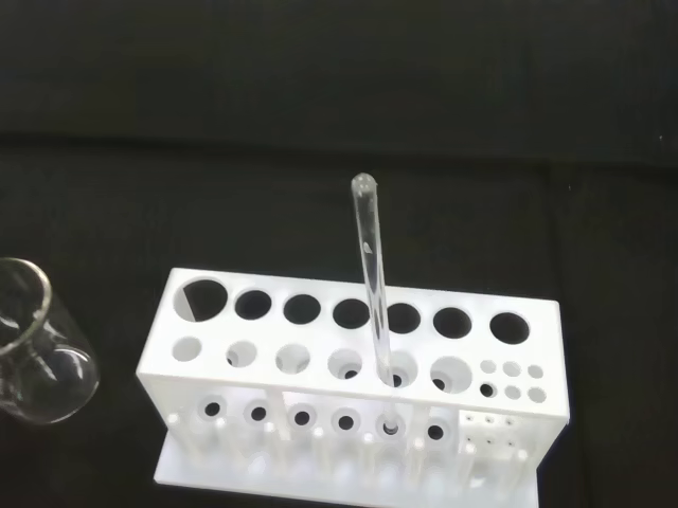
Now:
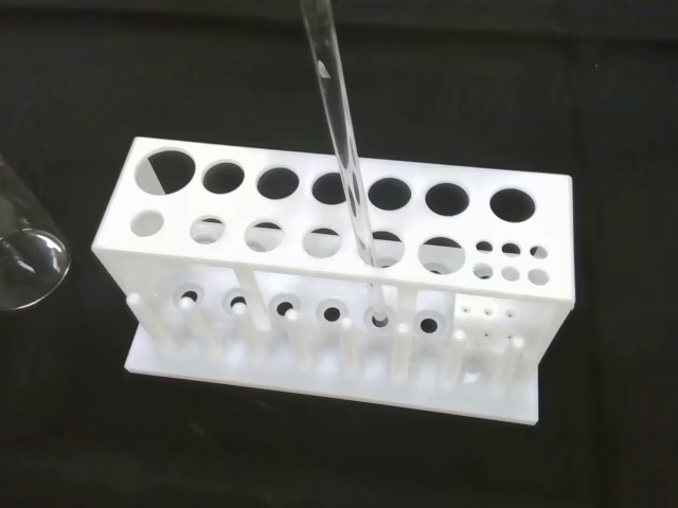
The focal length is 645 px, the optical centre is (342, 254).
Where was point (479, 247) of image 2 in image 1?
[483, 367]
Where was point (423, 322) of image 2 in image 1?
[430, 429]
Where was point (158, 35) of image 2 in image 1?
[176, 160]
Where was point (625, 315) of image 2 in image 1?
[611, 420]
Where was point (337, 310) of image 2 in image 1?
[350, 418]
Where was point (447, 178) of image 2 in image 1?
[451, 303]
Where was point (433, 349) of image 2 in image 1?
[441, 456]
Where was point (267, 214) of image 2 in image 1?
[295, 339]
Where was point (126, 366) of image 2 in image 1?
[155, 478]
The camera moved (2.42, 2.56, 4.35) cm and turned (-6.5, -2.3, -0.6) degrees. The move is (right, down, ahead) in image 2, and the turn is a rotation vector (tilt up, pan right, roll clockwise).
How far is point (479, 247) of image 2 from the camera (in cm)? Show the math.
Same point in image 1: (483, 367)
Lens distortion: small
Corrected for the turn = (483, 367) rotated by (6.5, 2.3, 0.6) degrees = (508, 295)
Parallax in y = 295 - 247 = 48 px
Pixels from centre = 295 - 254 = 41 px
Depth = (focal length * move down - pixels from centre * move ahead) / parallax = (645 * 2.56 - 41 * 4.35) / 48 = (1651.2 - 178.35) / 48 = 1472.85 / 48 = 30.7 cm
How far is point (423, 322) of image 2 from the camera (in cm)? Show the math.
Same point in image 1: (430, 429)
Lens distortion: small
Corrected for the turn = (430, 429) rotated by (6.5, 2.3, 0.6) degrees = (453, 354)
Parallax in y = 354 - 322 = 32 px
Pixels from centre = 354 - 254 = 100 px
Depth = (focal length * move down - pixels from centre * move ahead) / parallax = (645 * 2.56 - 100 * 4.35) / 32 = (1651.2 - 435) / 32 = 1216.2 / 32 = 38.0 cm
